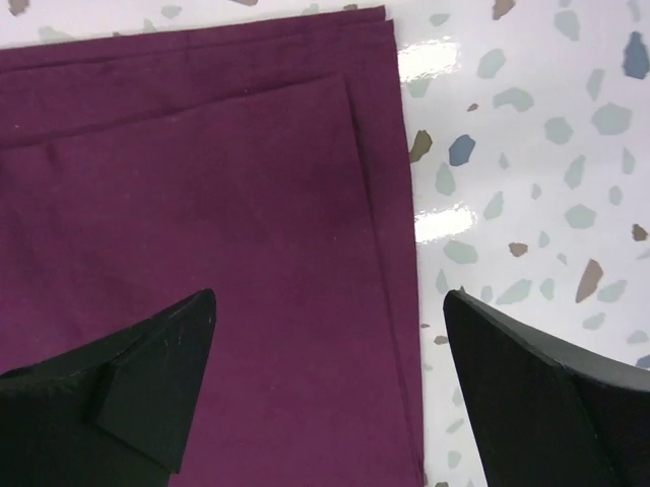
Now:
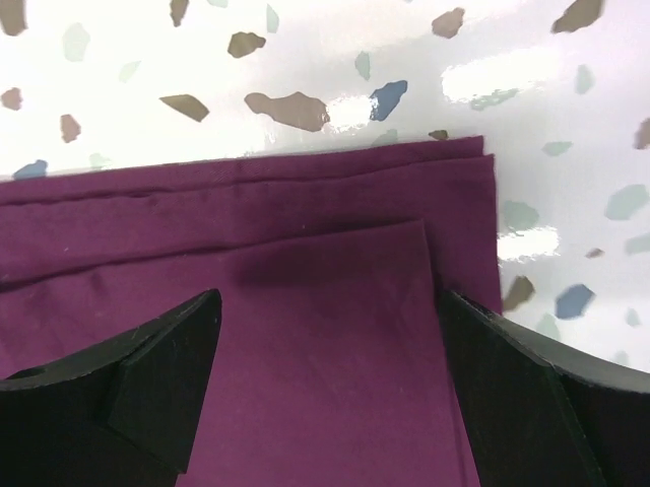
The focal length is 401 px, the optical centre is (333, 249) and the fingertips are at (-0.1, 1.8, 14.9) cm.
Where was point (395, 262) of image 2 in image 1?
[323, 115]
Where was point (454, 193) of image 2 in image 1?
[366, 54]
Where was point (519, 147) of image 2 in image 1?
[412, 15]
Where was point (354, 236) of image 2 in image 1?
[289, 94]
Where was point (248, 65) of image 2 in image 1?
out of view
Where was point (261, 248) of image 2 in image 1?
[209, 107]
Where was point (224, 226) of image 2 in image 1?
[175, 90]
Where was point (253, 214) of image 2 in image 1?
[200, 78]
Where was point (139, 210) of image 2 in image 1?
[94, 77]
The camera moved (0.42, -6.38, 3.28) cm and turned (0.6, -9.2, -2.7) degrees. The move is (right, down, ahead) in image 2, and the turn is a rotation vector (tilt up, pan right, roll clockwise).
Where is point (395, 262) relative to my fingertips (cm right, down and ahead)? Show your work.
Same point in image 1: (323, 115)
Lens distortion: small
Without the rotation = (323, 115) rotated by (-0.6, 9.2, 2.7) degrees = (394, 120)
Disparity in y = 120 - 262 = -142 px
Pixels from centre = 120 - 249 = -129 px
Depth = (focal length * move down - pixels from centre * move ahead) / disparity = (401 * (-6.38) - (-129) * 3.28) / (-142) = (-2558.38 - (-423.12)) / (-142) = -2135.26 / (-142) = 15.0 cm
Right of the camera = (x - centre x) * depth / focal length = (395 - 333) * 15.0 / 401 = 2.3 cm
Down from the camera = (y - centre y) * depth / focal length = (262 - 249) * 15.0 / 401 = 0.5 cm
Offset = (right, down, depth) - fingertips = (2.3, 0.5, 15.0) - (-0.1, 1.8, 14.9) = (2.4, -1.3, 0.1) cm
Between the fingers? maybe
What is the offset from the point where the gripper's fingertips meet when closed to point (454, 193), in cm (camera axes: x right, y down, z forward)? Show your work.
Same point in image 1: (366, 54)
Lens distortion: small
Without the rotation = (366, 54) rotated by (-0.6, 9.2, 2.7) degrees = (441, 57)
Disparity in y = 57 - 193 = -136 px
Pixels from centre = 57 - 249 = -192 px
Depth = (focal length * move down - pixels from centre * move ahead) / disparity = (401 * (-6.38) - (-192) * 3.28) / (-136) = (-2558.38 - (-629.76)) / (-136) = -1928.62 / (-136) = 14.2 cm
Right of the camera = (x - centre x) * depth / focal length = (454 - 333) * 14.2 / 401 = 4.3 cm
Down from the camera = (y - centre y) * depth / focal length = (193 - 249) * 14.2 / 401 = -2.0 cm
Offset = (right, down, depth) - fingertips = (4.3, -2.0, 14.2) - (-0.1, 1.8, 14.9) = (4.4, -3.8, -0.7) cm
Between the fingers? no
